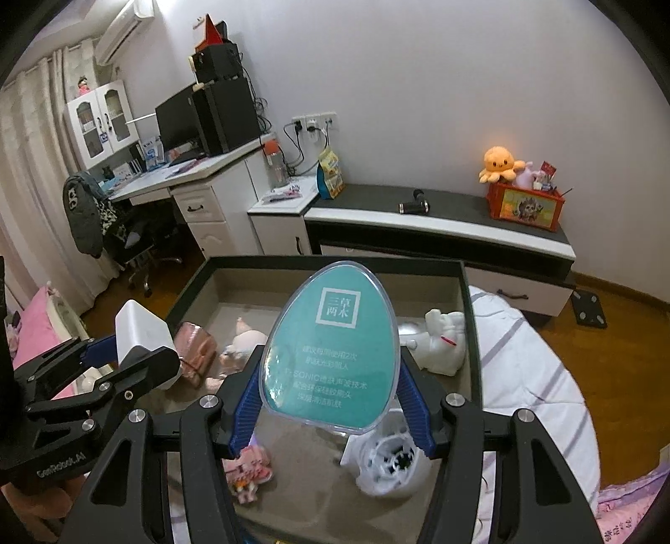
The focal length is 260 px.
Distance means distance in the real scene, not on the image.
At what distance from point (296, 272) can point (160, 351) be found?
17.2 centimetres

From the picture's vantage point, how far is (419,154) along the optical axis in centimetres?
101.8

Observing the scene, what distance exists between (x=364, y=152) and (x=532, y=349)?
1169 millimetres

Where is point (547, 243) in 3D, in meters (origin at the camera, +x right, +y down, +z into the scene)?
(0.831, -0.167, 0.718)

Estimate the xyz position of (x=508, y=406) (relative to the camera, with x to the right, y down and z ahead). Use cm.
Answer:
(14.6, 9.7, 15.7)

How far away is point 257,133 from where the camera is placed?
1123mm

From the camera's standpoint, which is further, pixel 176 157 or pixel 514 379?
pixel 176 157

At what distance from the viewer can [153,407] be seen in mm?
189

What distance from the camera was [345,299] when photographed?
0.10 metres

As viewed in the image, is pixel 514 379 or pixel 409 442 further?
pixel 514 379

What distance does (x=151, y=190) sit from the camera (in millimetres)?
1055

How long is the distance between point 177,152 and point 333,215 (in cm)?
134.6

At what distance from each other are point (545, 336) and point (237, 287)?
1241mm

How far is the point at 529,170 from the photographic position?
707 mm

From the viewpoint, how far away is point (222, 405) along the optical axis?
0.235 ft

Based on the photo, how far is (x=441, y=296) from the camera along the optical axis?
0.23 m

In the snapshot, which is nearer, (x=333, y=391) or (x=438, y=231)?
(x=333, y=391)
